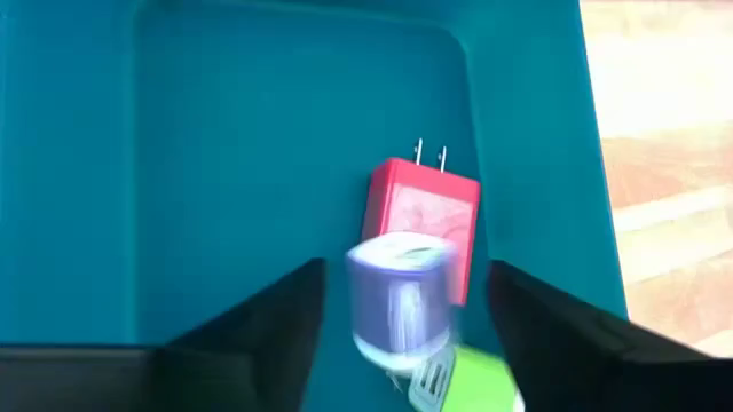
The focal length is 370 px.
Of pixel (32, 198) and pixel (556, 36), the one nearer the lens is pixel (32, 198).
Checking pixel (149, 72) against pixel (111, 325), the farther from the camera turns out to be pixel (149, 72).
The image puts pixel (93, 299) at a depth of thirteen centimetres.
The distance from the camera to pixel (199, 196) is sixteen centimetres.
